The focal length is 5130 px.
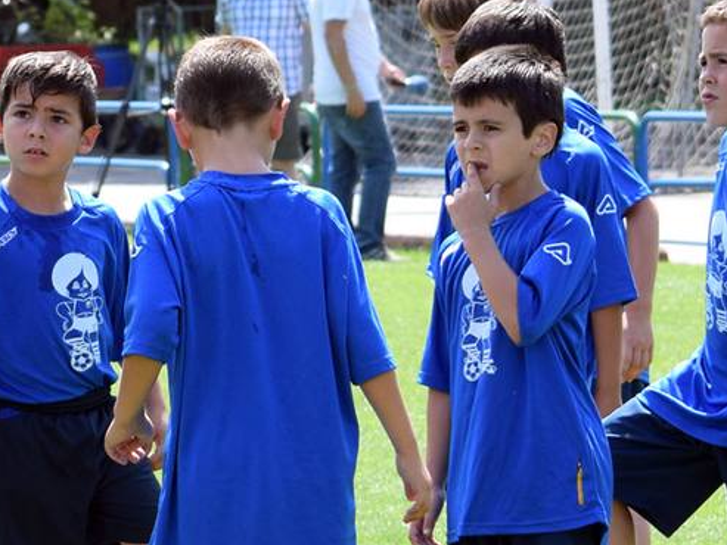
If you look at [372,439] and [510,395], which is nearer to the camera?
[510,395]

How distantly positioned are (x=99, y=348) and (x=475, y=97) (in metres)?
2.02

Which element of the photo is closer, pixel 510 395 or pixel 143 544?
pixel 510 395

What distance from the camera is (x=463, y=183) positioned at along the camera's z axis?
11.5 m

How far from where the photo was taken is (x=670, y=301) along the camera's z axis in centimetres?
3000

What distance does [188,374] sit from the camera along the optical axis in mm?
10040

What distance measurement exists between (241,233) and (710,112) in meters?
2.28

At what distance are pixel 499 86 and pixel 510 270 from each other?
0.40 meters

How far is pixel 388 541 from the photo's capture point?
18.2 metres

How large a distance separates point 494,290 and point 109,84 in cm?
4740

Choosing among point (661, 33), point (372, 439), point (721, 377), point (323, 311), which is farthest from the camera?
point (661, 33)

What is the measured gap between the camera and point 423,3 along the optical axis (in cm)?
1350

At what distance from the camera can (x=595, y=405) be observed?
11.1 meters

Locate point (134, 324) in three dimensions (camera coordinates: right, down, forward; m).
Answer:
(-0.44, 0.10, 9.93)

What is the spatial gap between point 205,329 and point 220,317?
5 centimetres

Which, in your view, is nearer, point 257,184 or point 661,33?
point 257,184

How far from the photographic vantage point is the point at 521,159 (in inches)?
425

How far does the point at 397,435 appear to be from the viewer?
987 cm

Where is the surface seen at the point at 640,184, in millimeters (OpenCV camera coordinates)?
(685, -217, 12757)

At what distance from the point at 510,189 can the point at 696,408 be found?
128cm

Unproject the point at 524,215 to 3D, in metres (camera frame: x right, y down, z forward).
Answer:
(0.34, -0.12, 10.88)

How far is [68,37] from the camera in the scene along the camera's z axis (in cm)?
6488

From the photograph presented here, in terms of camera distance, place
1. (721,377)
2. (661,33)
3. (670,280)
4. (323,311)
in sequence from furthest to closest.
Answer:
1. (661,33)
2. (670,280)
3. (721,377)
4. (323,311)
